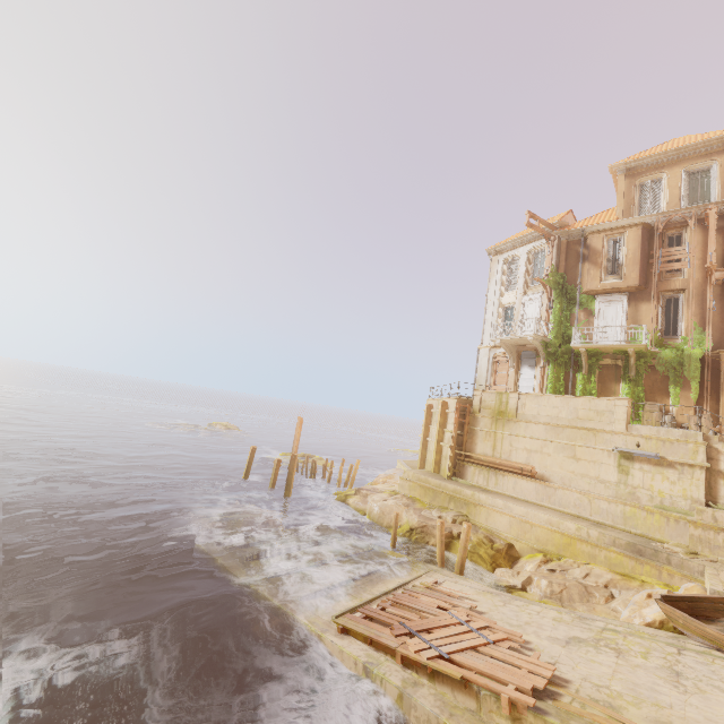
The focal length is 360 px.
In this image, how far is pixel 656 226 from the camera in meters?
21.6

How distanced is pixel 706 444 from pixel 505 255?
19264mm

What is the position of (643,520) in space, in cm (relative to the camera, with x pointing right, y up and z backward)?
(1163, -658, -1498)

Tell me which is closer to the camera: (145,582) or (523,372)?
(145,582)

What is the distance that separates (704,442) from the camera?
14.2 m

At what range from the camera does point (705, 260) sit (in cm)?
2002

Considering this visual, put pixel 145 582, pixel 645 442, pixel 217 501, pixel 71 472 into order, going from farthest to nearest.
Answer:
pixel 71 472, pixel 217 501, pixel 645 442, pixel 145 582

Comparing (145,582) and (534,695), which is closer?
(534,695)

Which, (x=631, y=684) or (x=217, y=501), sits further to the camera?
(x=217, y=501)

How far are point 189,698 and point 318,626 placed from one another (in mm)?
3306

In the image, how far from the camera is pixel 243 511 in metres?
20.7

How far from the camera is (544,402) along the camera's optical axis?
63.5ft

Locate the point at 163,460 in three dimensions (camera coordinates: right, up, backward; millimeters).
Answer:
(-17841, -8895, -32531)

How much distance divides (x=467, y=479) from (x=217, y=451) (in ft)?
99.3

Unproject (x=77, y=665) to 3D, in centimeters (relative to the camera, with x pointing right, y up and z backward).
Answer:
(-699, -747, -890)

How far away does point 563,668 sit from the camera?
8.50m

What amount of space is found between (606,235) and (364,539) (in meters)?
23.8

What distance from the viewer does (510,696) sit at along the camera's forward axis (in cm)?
714

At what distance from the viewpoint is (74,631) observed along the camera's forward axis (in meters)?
10.0

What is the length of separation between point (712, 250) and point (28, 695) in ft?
99.3

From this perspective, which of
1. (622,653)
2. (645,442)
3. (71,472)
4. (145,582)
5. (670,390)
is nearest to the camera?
(622,653)

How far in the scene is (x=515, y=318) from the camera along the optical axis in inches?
1067

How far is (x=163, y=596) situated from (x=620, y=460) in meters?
19.0
